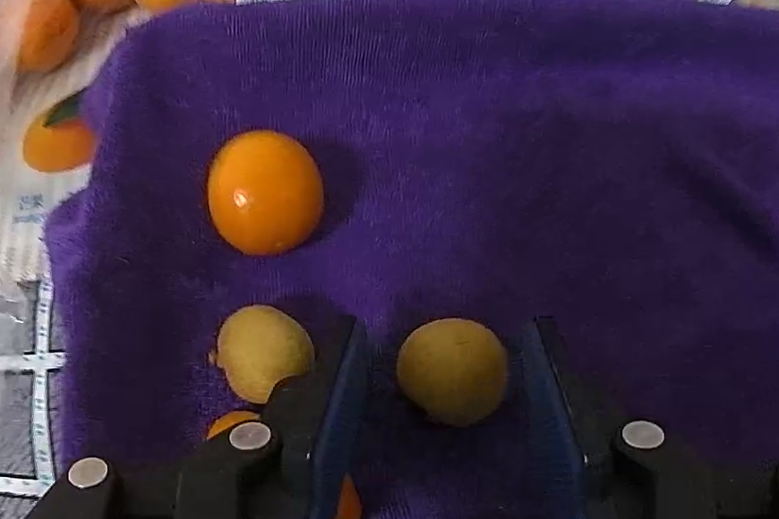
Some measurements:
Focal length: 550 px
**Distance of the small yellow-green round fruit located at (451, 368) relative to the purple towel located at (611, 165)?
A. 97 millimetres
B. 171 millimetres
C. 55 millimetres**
A.

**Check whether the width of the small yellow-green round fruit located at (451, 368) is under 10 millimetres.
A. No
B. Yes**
A.

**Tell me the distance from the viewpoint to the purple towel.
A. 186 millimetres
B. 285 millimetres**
A.

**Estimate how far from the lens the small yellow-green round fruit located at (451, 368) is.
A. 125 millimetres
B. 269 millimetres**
A.

